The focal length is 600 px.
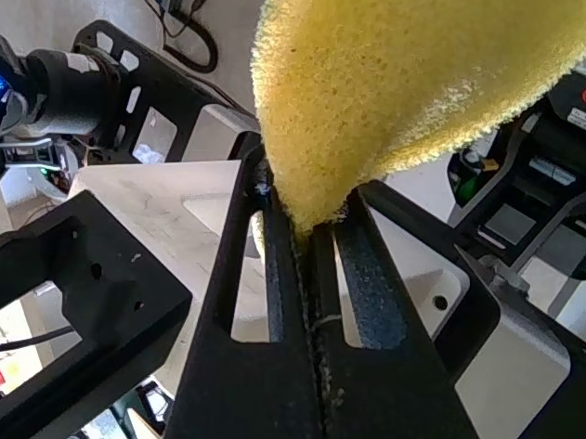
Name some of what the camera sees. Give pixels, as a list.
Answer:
- foam [448,9]

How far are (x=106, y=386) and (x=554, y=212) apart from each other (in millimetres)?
857

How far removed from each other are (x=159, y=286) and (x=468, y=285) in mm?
260

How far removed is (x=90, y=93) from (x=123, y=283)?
1.251ft

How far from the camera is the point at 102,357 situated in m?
0.252

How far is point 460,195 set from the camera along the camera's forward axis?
3.779 feet

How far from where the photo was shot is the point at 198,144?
1.843 ft

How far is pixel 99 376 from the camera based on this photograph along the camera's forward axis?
9.82 inches

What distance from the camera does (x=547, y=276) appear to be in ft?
3.810

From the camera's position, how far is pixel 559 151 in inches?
39.66

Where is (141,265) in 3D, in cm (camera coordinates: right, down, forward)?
(-7.2, 2.2, 27.9)

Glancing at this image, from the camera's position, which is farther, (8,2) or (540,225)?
(8,2)

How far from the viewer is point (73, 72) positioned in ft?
1.908

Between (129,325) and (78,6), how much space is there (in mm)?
2342

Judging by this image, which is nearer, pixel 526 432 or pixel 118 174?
pixel 118 174

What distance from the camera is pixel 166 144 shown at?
0.598 meters

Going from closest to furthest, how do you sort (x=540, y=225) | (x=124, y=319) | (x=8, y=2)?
(x=124, y=319), (x=540, y=225), (x=8, y=2)

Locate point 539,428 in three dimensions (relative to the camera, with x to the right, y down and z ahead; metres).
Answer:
(0.159, 0.136, 0.414)
